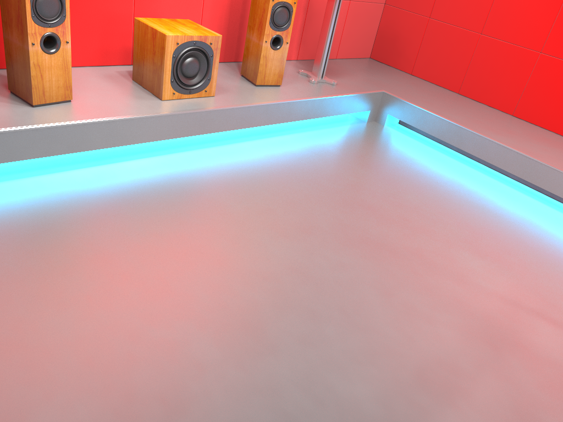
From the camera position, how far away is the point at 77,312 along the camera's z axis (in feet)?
5.29

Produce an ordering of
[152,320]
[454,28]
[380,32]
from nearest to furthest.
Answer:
[152,320] → [454,28] → [380,32]

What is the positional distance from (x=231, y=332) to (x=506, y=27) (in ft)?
11.1

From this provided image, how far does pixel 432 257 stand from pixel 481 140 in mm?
1362

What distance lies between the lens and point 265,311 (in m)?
1.79

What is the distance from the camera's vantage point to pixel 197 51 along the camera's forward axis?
271 cm

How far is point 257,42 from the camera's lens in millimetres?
3179

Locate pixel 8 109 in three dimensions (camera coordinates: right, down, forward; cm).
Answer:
(-126, -47, 226)

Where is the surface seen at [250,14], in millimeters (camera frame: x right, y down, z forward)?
(-204, -1296, 3205)

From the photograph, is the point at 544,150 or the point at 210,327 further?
the point at 544,150

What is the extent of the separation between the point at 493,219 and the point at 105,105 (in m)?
2.23

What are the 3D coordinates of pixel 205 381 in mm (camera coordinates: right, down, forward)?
(-229, 517, 1477)

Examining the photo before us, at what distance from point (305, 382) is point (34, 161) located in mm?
1730

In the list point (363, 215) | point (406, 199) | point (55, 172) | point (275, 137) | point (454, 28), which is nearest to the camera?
point (55, 172)

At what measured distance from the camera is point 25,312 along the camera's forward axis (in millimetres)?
1572

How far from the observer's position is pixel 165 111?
260 cm

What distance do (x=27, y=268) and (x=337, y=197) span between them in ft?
5.10

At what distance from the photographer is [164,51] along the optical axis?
102 inches

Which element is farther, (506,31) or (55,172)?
(506,31)

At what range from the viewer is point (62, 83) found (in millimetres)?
2377

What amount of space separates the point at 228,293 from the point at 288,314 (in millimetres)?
238

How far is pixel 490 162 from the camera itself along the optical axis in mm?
3298

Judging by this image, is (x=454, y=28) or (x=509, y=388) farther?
(x=454, y=28)
